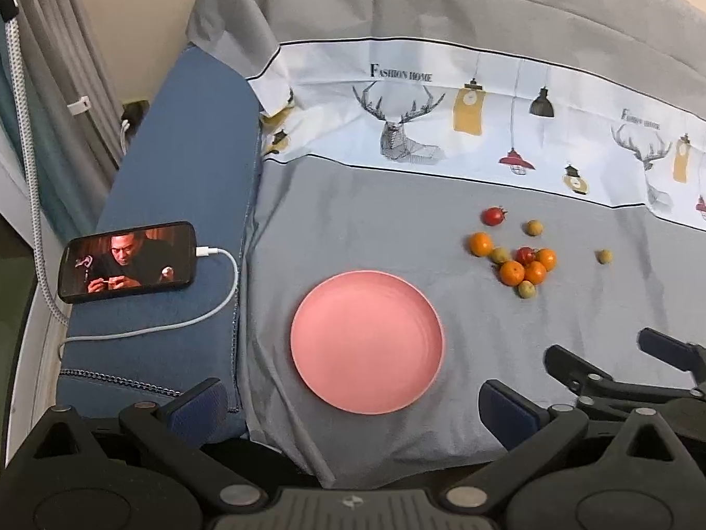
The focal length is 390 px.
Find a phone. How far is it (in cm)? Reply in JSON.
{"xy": [145, 259], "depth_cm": 35.7}
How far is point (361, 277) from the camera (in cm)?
53.5
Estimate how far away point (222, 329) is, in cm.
41.6
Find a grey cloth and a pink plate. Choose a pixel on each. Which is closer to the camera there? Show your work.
Grey cloth: at (324, 219), depth ≈ 59.8 cm
Pink plate: at (367, 336), depth ≈ 51.1 cm
Depths: 51.1 < 59.8
Answer: pink plate
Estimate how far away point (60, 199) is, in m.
0.71
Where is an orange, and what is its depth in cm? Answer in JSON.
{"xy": [511, 273], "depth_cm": 55.8}
